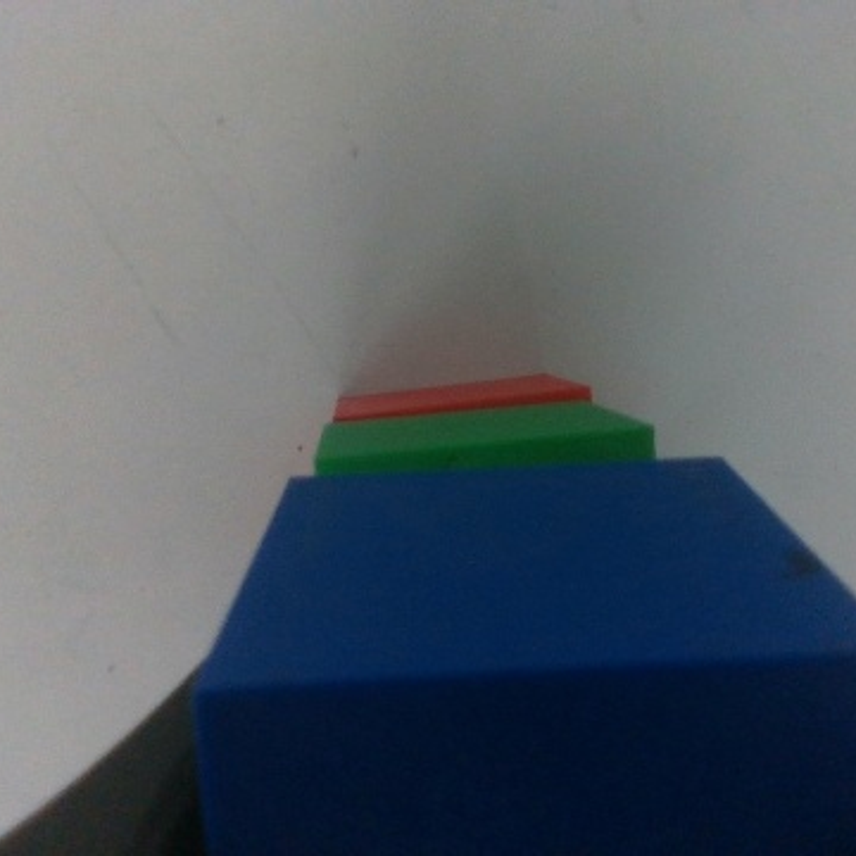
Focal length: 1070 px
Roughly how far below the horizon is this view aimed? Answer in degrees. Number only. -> 84
